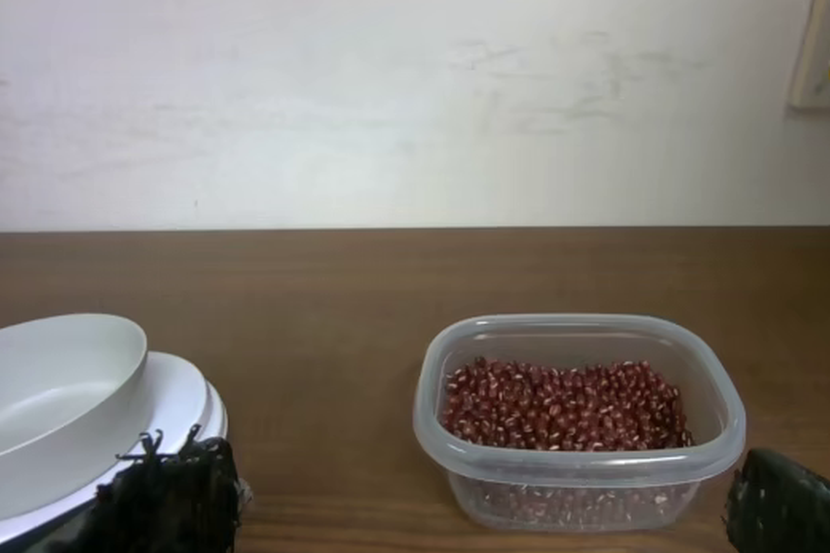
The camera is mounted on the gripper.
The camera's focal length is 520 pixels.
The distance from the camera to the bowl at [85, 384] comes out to 0.310m.
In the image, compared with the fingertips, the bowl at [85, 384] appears higher.
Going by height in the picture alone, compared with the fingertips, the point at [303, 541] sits lower.
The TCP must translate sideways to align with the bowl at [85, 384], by 0.248m left.
